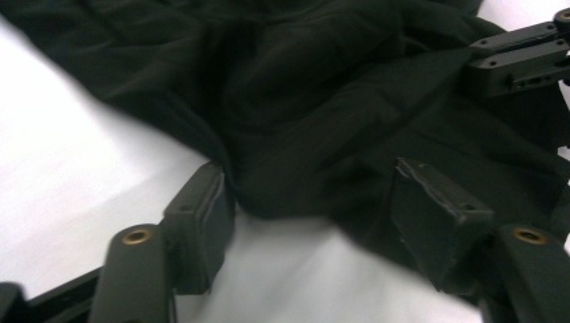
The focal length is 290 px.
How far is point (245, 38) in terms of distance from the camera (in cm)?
12.6

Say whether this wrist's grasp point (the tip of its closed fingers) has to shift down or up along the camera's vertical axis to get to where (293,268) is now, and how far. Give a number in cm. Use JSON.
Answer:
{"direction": "down", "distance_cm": 3.0}

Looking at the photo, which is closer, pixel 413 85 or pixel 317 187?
pixel 317 187

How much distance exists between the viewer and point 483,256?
2.52 inches

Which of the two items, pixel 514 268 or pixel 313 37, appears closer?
pixel 514 268

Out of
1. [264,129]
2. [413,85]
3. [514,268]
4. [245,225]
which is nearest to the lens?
[514,268]

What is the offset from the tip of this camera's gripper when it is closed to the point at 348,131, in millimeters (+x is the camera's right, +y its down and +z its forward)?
(16, -20, 3)

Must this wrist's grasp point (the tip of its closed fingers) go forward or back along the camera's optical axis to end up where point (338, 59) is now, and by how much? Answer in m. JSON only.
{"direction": "forward", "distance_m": 0.021}

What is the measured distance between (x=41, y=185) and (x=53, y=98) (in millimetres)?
33

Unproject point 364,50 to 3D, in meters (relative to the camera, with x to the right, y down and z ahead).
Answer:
(0.040, -0.055, 0.145)

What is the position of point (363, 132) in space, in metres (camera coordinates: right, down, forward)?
(0.032, -0.012, 0.121)

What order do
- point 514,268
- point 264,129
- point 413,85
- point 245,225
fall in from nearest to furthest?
point 514,268 < point 245,225 < point 264,129 < point 413,85

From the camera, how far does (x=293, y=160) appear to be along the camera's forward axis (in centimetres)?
10.3

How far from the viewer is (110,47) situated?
0.341ft

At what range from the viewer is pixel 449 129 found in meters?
0.15

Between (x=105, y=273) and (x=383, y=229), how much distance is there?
8.5 cm

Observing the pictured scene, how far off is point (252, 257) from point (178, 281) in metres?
0.03

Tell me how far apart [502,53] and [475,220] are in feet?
0.43

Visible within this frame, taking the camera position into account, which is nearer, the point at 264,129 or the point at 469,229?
the point at 469,229

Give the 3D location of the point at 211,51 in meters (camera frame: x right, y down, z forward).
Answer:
(-0.029, -0.044, 0.117)

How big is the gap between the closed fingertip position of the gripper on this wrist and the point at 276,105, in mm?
33

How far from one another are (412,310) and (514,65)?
123 millimetres

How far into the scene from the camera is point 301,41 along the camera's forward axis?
12.2cm

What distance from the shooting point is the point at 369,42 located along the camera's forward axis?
14.3 cm

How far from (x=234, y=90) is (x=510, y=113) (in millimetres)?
155

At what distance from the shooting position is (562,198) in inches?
6.25

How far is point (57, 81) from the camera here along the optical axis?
4.29 inches
